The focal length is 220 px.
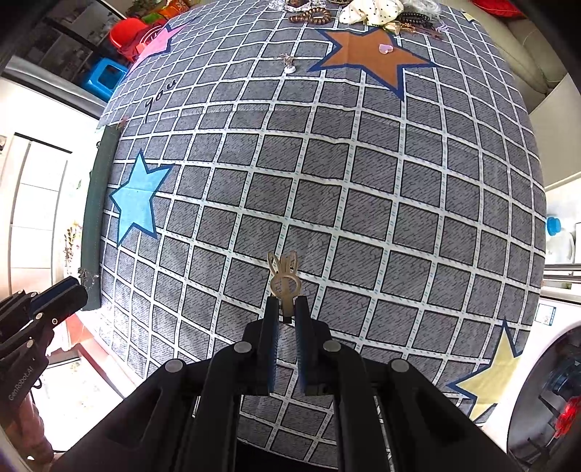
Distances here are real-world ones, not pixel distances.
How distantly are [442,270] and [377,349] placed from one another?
0.083m

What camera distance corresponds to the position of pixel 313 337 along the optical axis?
0.271 feet

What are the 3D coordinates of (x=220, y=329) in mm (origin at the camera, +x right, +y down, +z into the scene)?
(-59, 74, 188)

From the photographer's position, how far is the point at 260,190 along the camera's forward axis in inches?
7.36

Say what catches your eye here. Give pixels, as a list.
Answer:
- gold rabbit-shaped hair clip [284, 278]

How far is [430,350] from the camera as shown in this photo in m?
0.144

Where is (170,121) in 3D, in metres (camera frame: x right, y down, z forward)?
(-0.146, -0.162, 0.226)

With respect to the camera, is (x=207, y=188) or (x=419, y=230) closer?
(x=419, y=230)

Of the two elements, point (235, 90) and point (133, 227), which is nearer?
point (235, 90)

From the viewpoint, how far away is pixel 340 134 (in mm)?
172

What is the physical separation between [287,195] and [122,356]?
0.304 metres

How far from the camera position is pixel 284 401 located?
0.171m

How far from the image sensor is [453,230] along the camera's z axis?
5.69 inches

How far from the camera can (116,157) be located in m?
0.254

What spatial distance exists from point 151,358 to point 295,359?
0.180 m

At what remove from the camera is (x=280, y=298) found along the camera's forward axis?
116mm

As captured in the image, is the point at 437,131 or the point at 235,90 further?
the point at 235,90

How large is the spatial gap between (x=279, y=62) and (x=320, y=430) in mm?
393
